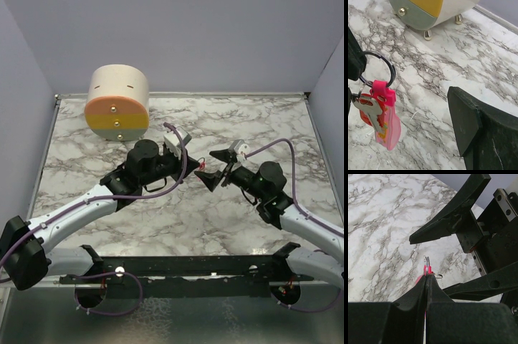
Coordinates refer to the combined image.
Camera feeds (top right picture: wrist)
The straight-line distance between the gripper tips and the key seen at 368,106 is 2.7 centimetres.
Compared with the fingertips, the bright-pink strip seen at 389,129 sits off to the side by 0.9 centimetres left.
